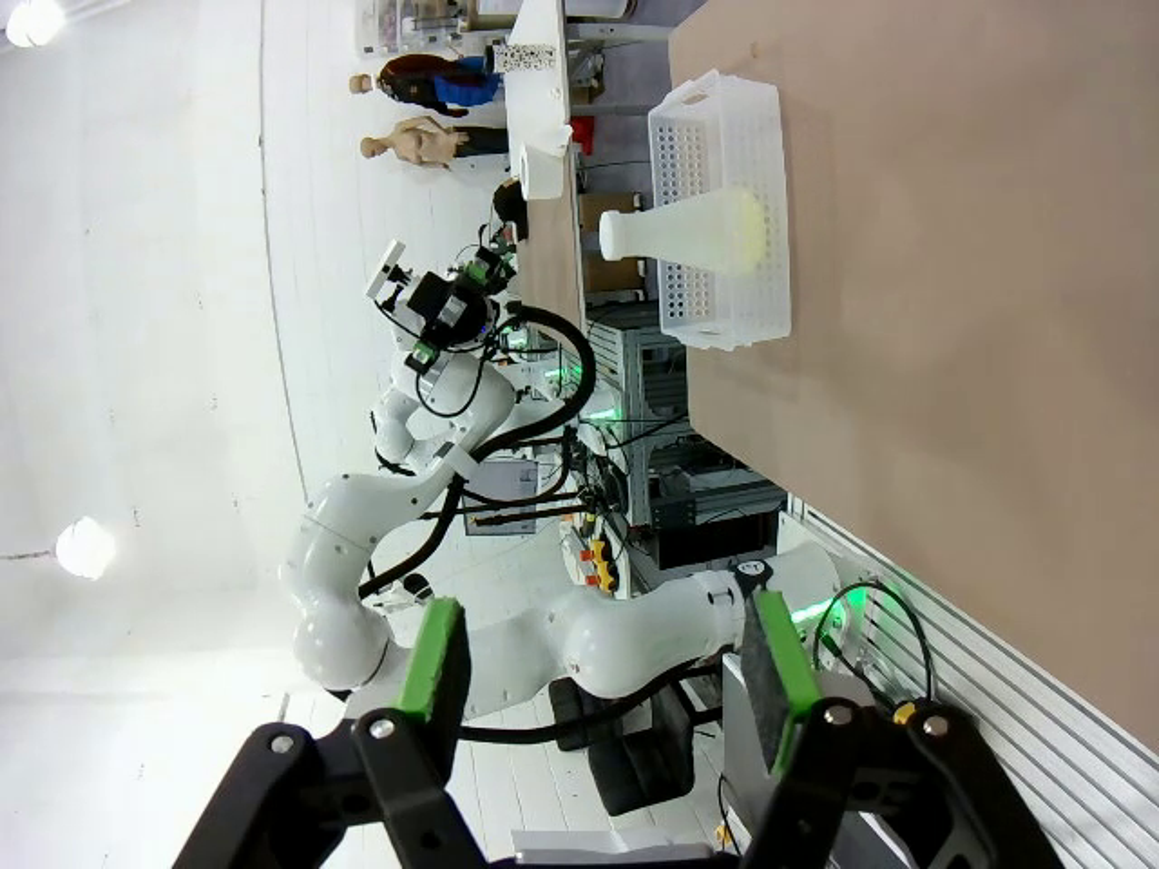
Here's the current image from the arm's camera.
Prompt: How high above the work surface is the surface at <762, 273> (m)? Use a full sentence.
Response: Relative to the work surface, the height of the surface at <762, 273> is 0.03 meters.

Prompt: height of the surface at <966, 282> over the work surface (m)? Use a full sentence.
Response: Relative to the work surface, the height of the surface at <966, 282> is 0.00 meters.

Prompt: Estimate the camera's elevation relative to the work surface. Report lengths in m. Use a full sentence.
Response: The lens's height over the work surface is 0.36 meters.

